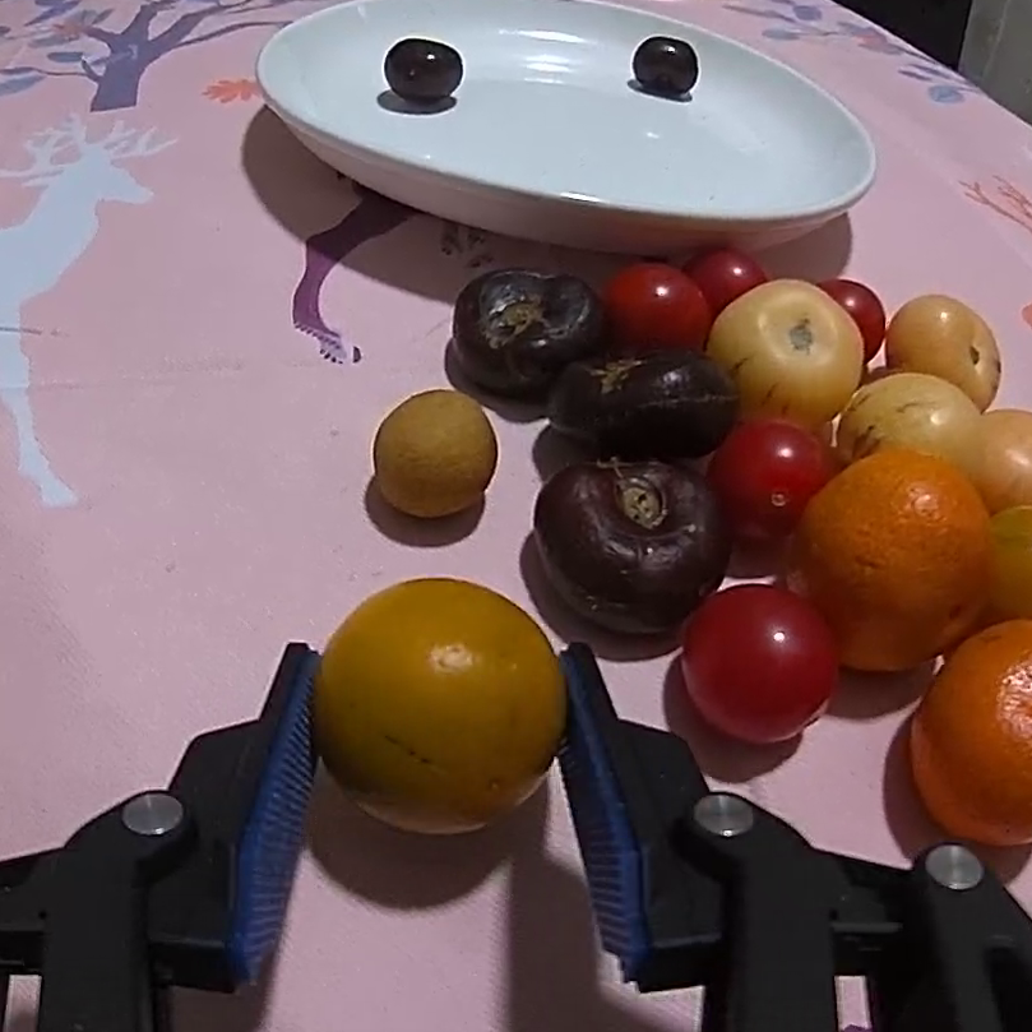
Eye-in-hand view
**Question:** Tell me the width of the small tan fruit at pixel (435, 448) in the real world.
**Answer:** 2.6 centimeters

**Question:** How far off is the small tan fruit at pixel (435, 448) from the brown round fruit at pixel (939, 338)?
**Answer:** 15.2 centimeters

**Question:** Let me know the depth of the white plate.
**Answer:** 29.8 centimeters

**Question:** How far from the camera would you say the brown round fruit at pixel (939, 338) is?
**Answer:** 19.2 centimeters

